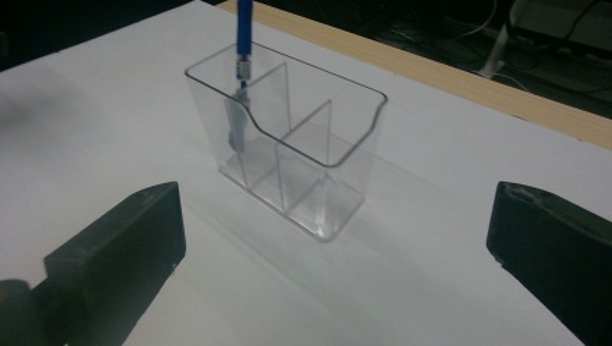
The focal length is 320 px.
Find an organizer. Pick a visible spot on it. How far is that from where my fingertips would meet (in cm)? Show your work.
Where the fingertips would meet: pixel (330, 190), depth ≈ 11.2 cm
Organizer: pixel (292, 126), depth ≈ 27.2 cm
Forward = object depth - fingertip depth = 27.2 - 11.2 = 16.0 cm
Right of the fingertips ≈ -2.0 cm
Down from the fingertips ≈ -4.7 cm
Straight-line distance = √(forward² + right² + down²) = √(16.0² + (-2.0)² + (-4.7)²) = 16.8 cm
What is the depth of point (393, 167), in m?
0.29
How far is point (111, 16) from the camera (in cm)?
57.7
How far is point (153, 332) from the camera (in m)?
0.20
